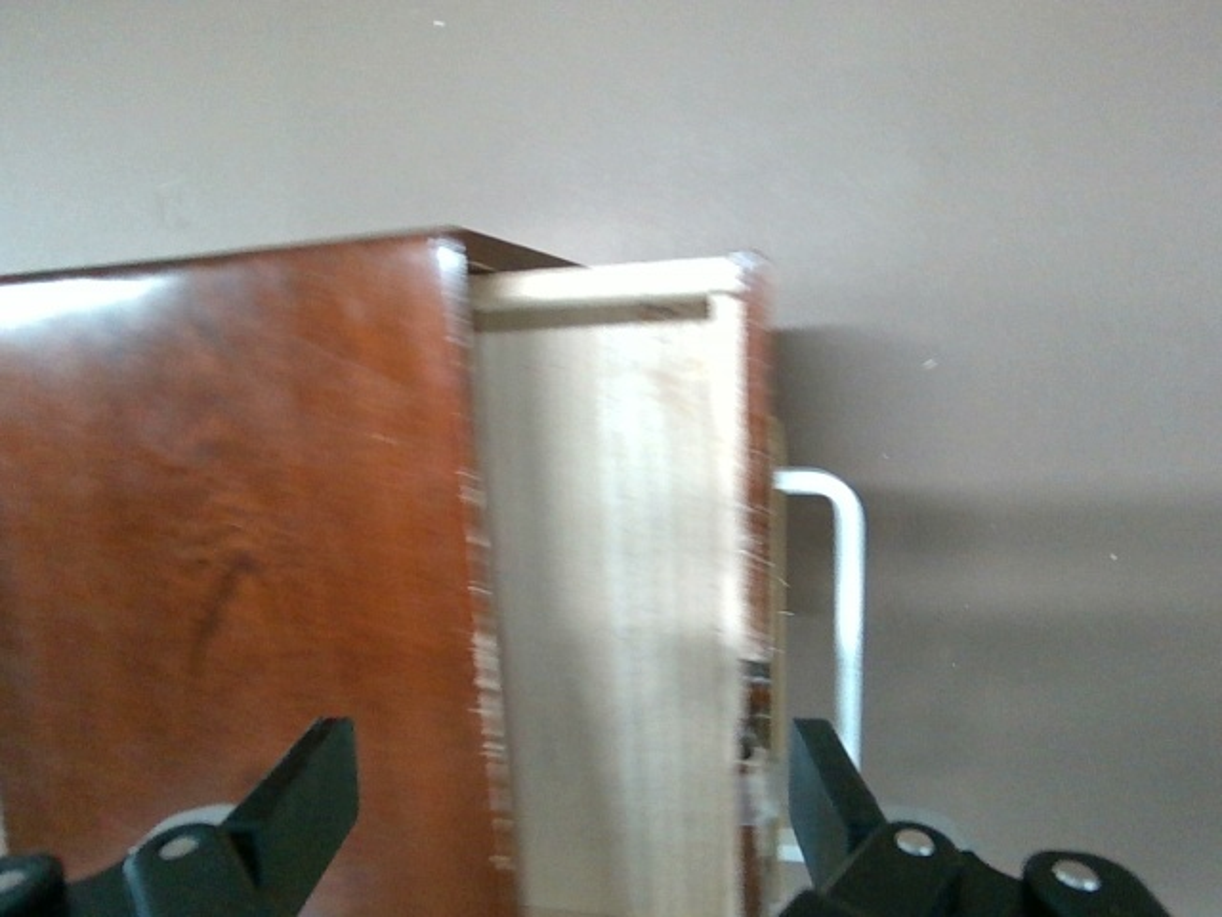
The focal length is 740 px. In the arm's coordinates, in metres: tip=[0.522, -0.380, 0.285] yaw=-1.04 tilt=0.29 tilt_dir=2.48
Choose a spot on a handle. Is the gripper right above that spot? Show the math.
Handle: pixel (841, 593)
Going straight down, the gripper lands at: (680, 561)
Gap right in the picture ≈ 0.067 m
Gap up in the picture ≈ -0.066 m
Picture right, in the arm's axes = (cos(yaw), sin(yaw)) = (cos(-1.04), sin(-1.04)) = (0.506, -0.862)
Picture up, in the arm's axes = (-sin(yaw), cos(yaw)) = (0.862, 0.506)
Move = gap right * picture right + gap up * picture up = 0.067 * (0.506, -0.862) + (-0.066) * (0.862, 0.506) = (-0.023, -0.091) m
Goal = tip + move = (0.522, -0.380) + (-0.023, -0.091) = (0.499, -0.471) m
Distance to move = sqrt((-0.023)^2 + (-0.091)^2) = 0.094 m
Lined up (within 0.02 m)? 0.094 >= 0.02, so no
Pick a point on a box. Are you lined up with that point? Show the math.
Box: pixel (230, 574)
Going straight down, the gripper lands at: (680, 561)
Gap right in the picture ≈ -0.169 m
Gap up in the picture ≈ -0.001 m
Picture right, in the arm's axes = (cos(yaw), sin(yaw)) = (cos(-1.04), sin(-1.04)) = (0.506, -0.862)
Picture up, in the arm's axes = (-sin(yaw), cos(yaw)) = (0.862, 0.506)
Move = gap right * picture right + gap up * picture up = -0.169 * (0.506, -0.862) + (-0.001) * (0.862, 0.506) = (-0.086, 0.145) m
Goal = tip + move = (0.522, -0.380) + (-0.086, 0.145) = (0.436, -0.235) m
Distance to move = sqrt((-0.086)^2 + 0.145^2) = 0.169 m
Lined up (within 0.02 m)? 0.169 >= 0.02, so no
